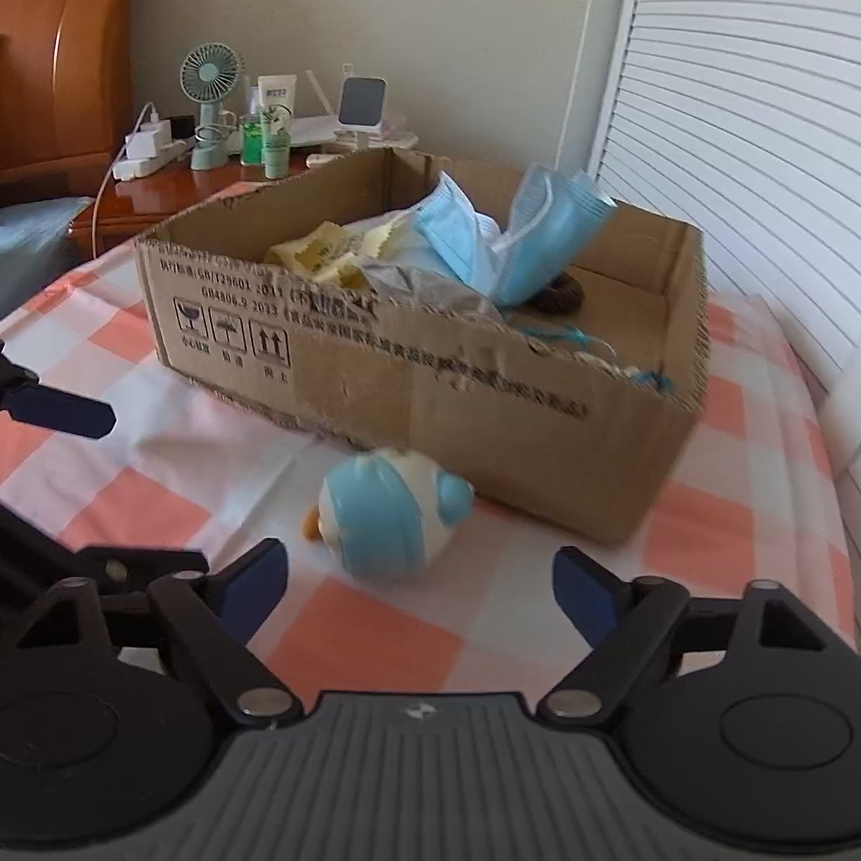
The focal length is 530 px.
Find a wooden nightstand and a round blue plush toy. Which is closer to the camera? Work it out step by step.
Wooden nightstand: at (136, 205), depth ~ 59.1 cm
Round blue plush toy: at (389, 510), depth ~ 16.2 cm
Comparison: 16.2 < 59.1
Closer: round blue plush toy
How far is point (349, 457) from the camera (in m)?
0.229
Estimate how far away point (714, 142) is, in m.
0.487
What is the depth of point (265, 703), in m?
0.060
